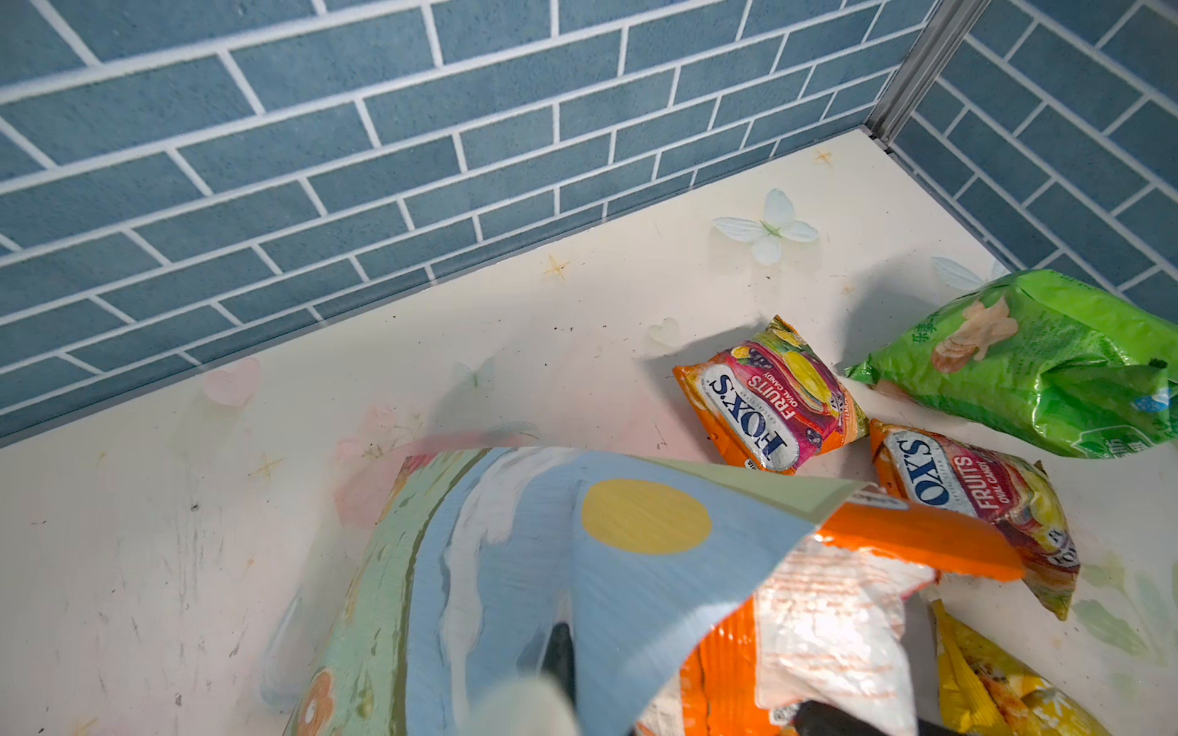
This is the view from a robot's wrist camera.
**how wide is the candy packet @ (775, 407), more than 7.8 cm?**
yes

